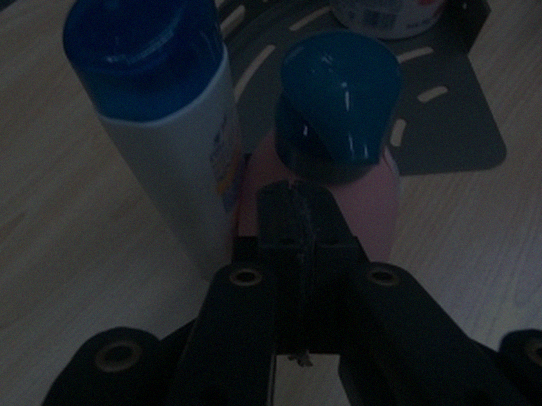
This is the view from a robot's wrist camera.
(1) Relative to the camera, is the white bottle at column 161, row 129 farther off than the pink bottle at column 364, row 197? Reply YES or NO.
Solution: NO
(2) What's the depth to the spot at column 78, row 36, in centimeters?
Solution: 9.0cm
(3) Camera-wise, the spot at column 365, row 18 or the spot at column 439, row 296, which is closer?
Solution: The spot at column 439, row 296
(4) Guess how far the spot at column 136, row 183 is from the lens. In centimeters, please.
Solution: 26.4cm
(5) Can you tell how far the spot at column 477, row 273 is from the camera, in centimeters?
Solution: 23.0cm
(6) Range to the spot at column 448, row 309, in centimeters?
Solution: 22.1cm
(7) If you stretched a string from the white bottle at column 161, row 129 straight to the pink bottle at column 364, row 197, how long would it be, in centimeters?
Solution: 7.4cm
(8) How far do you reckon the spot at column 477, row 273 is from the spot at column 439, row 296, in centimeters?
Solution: 2.7cm
